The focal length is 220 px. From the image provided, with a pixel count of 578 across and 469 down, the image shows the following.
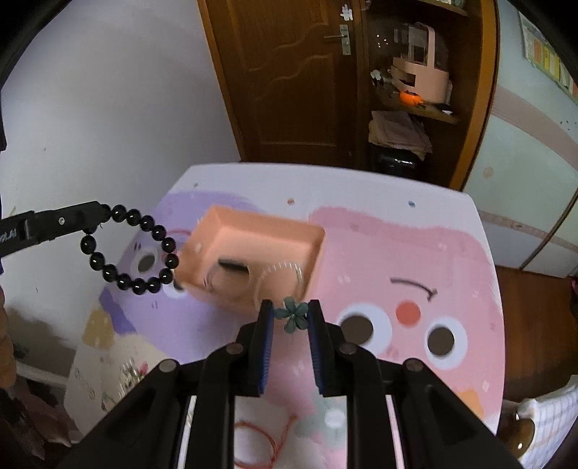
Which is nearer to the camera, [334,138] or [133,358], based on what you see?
[133,358]

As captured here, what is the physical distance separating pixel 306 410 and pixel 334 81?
54.48 inches

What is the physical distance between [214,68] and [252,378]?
5.110 ft

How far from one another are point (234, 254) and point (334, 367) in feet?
0.867

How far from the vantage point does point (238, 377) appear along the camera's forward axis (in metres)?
0.069

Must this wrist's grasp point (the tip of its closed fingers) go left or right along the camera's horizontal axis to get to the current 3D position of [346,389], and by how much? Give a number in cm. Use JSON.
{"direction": "right", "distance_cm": 1.9}

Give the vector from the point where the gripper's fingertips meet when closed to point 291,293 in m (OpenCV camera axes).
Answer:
(0.001, 0.018, 0.139)

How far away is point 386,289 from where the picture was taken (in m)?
0.257

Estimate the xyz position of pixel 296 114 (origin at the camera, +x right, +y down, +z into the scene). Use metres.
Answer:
(0.041, -0.851, 1.213)

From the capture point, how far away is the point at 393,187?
0.366m

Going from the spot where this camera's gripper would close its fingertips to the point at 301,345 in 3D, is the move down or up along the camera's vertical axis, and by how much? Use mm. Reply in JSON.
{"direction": "down", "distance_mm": 72}

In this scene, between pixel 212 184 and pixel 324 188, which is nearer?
pixel 324 188

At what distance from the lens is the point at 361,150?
1275 mm

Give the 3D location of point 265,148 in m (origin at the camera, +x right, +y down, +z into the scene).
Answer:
(-0.174, -0.733, 1.486)

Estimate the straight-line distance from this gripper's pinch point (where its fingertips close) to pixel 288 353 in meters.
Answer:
0.126

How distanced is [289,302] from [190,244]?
21.2 cm

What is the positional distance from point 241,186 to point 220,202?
0.054m

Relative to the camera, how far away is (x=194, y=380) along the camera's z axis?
0.206ft

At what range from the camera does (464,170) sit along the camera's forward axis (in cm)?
55.9

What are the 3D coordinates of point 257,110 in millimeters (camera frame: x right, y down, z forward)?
(-209, -908, 1238)

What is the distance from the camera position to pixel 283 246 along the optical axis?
1.028 feet

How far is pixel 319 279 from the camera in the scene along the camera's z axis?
0.278 meters

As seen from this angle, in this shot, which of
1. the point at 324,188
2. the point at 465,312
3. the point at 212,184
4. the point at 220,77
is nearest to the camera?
the point at 465,312

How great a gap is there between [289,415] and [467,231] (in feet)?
1.264

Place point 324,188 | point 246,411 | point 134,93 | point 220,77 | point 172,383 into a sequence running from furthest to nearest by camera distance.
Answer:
point 220,77 > point 134,93 > point 324,188 > point 246,411 > point 172,383

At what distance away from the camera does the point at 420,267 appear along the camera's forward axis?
0.877 ft
